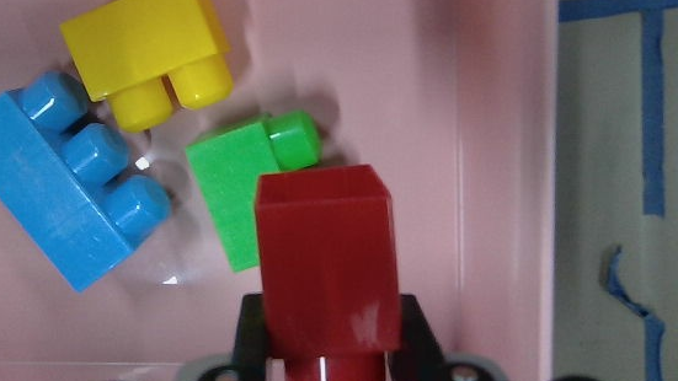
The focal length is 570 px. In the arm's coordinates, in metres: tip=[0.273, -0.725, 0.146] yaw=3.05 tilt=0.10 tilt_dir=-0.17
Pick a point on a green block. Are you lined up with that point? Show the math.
Green block: at (228, 159)
Where the gripper would land: (328, 328)
Gap right in the image: about -0.047 m
Gap up in the image: about 0.032 m
Image right, in the arm's axes = (cos(yaw), sin(yaw)) = (cos(3.05), sin(3.05)) = (-0.996, 0.091)
Image up, in the arm's axes = (-sin(yaw), cos(yaw)) = (-0.091, -0.996)
Move = gap right * image right + gap up * image up = -0.047 * (-0.996, 0.091) + 0.032 * (-0.091, -0.996) = (0.044, -0.036) m
New position = tip + move = (0.273, -0.725) + (0.044, -0.036) = (0.317, -0.761) m
Length of the move = sqrt(0.044^2 + (-0.036)^2) = 0.057 m
Lined up (within 0.02 m)? 0.057 >= 0.02, so no
